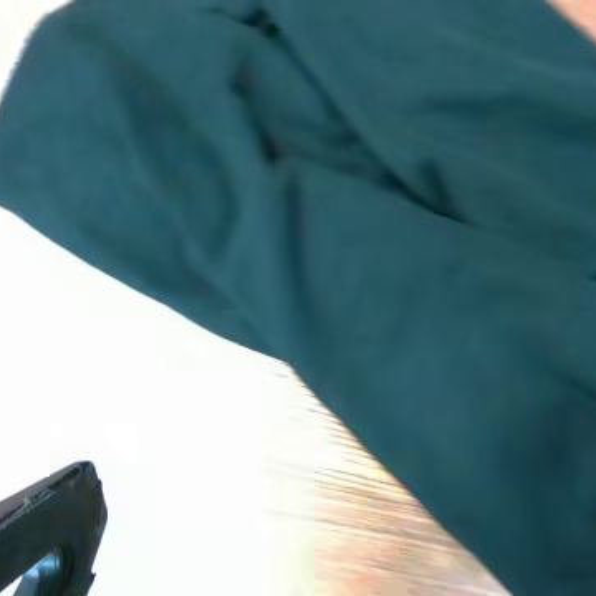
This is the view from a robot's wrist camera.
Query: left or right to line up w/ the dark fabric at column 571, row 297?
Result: Right
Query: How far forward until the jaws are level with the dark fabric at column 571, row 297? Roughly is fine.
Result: ~0.17 m
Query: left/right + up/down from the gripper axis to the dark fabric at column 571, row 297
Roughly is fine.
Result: Right 0.10 m, down 0.04 m
